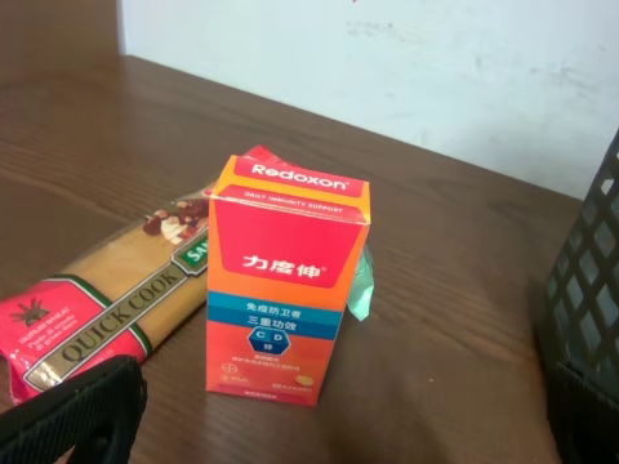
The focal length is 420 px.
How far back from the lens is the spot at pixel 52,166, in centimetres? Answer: 42.7 centimetres
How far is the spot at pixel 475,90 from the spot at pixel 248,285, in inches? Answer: 18.5 inches
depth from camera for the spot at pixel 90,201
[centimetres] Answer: 39.4 centimetres
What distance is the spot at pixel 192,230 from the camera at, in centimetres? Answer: 32.6 centimetres
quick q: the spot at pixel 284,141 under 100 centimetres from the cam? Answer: Yes
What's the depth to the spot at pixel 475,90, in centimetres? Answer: 54.0 centimetres
